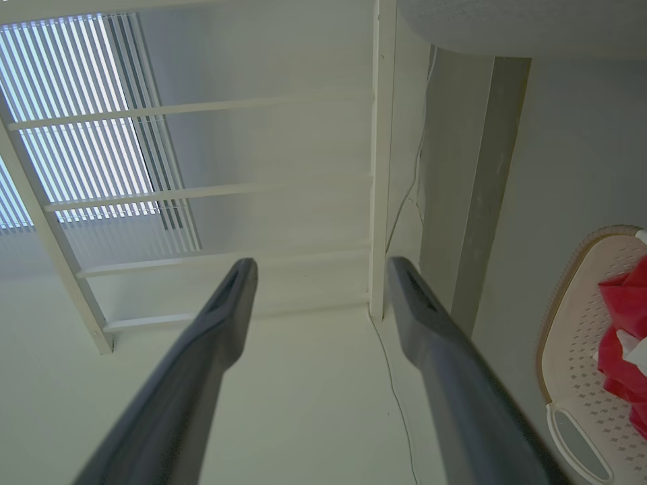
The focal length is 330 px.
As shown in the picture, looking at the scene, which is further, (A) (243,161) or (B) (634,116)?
(A) (243,161)

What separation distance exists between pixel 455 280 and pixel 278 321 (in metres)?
0.53

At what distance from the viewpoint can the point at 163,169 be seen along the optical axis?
2.755 ft

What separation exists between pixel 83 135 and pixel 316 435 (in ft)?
3.28

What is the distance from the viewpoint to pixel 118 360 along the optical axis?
3.288 ft

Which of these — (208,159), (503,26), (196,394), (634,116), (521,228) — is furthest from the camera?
(208,159)

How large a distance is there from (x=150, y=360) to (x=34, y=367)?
38.7cm

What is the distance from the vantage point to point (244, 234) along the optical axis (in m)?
1.11

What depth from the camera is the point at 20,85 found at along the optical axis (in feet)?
2.29

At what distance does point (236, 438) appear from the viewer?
92.6 centimetres

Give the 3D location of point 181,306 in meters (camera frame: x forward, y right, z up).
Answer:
(1.052, -0.460, -0.211)

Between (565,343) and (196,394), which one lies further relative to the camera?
(565,343)

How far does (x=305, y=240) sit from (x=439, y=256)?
441 millimetres

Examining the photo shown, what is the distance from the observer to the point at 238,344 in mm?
86

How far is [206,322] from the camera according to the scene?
0.08 metres

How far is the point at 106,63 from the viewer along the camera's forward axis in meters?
0.72

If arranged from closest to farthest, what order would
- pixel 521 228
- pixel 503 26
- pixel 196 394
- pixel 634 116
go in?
pixel 196 394
pixel 503 26
pixel 634 116
pixel 521 228

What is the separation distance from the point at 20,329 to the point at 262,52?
1176 millimetres

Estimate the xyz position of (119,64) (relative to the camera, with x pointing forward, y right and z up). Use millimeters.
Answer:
(722, -466, 408)

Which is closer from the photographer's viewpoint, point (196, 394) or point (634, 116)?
point (196, 394)

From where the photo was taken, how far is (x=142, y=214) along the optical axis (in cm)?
100.3

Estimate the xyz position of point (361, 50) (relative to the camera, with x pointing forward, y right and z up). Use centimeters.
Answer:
(89.4, 10.4, 52.2)

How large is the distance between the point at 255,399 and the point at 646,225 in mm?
950
